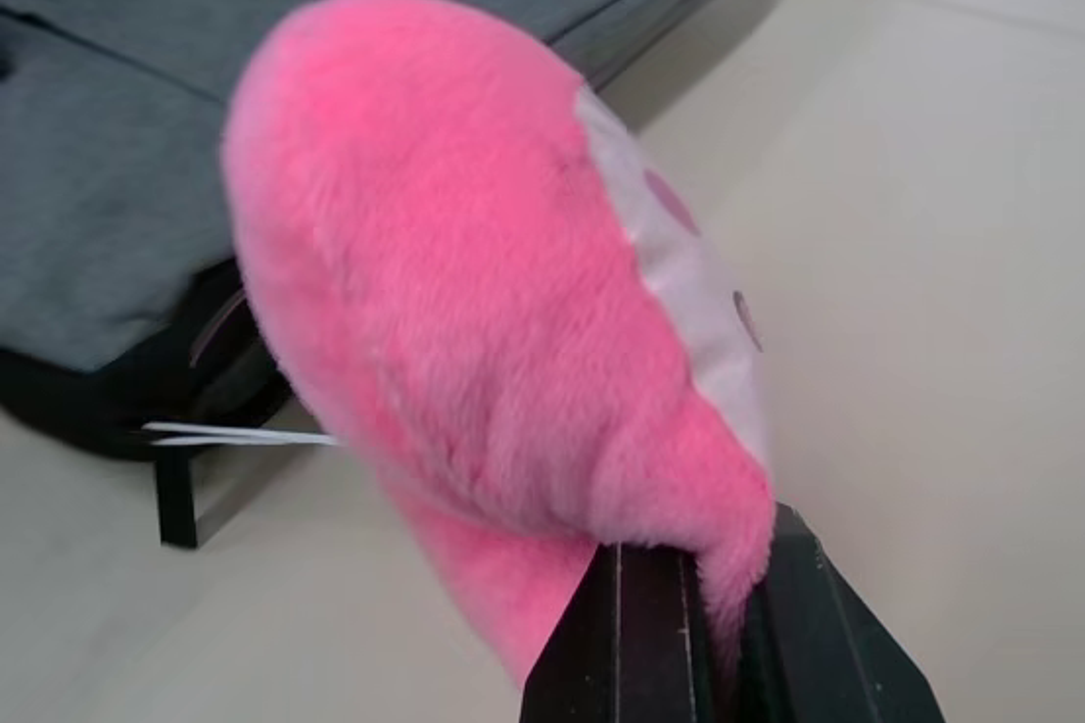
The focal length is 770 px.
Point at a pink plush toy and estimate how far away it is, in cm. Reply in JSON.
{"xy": [494, 300], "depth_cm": 7.3}
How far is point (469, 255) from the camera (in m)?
0.074
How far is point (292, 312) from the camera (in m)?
0.076
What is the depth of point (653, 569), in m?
0.072
